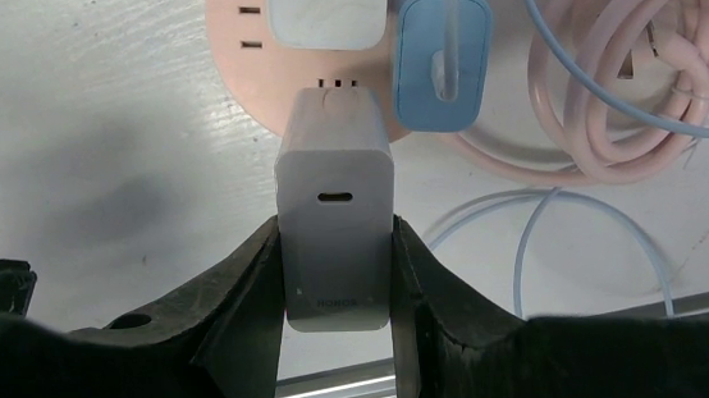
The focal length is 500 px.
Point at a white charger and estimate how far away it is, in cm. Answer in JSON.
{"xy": [337, 184], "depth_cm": 12.1}
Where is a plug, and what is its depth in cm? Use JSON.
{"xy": [437, 45], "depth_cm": 14.3}
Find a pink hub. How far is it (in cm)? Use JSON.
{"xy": [234, 0], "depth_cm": 18.1}
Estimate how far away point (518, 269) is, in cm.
27.0
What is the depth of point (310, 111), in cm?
14.4
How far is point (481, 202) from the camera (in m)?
0.251
